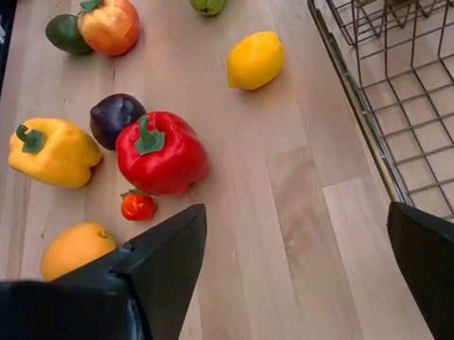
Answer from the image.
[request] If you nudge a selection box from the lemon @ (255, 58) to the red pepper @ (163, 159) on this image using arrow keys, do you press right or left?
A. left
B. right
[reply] A.
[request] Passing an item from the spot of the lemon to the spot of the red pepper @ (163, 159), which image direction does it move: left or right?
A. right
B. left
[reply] B.
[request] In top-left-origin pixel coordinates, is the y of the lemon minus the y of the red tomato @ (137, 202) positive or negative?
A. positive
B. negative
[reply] B.
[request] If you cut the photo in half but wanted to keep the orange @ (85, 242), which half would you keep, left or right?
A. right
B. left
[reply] B.
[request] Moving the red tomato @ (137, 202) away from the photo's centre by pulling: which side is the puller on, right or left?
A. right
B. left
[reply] B.
